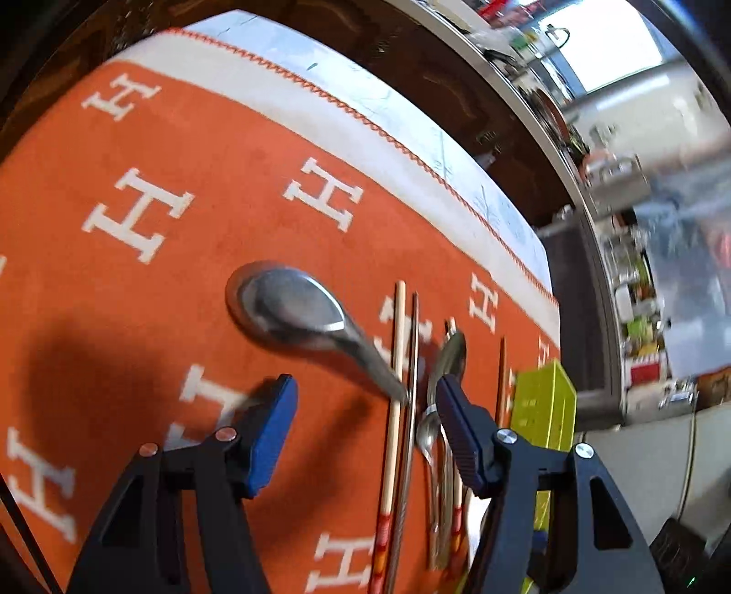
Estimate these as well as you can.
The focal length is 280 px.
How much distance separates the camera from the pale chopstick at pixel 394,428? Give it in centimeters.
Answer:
The depth is 15.2 cm.
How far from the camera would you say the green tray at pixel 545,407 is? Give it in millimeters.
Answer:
213 mm from the camera.
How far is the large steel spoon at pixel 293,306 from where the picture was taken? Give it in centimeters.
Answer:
It's 11.6 cm away.
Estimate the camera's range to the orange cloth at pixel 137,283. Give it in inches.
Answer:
The orange cloth at pixel 137,283 sits about 3.7 in away.
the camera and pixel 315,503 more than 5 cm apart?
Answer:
Yes
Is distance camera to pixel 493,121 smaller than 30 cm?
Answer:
No
